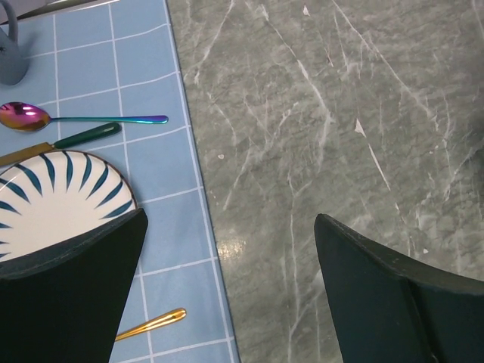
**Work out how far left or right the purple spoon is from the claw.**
270 millimetres to the left

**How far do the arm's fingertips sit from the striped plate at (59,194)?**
288 millimetres

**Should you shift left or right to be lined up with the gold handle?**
Left

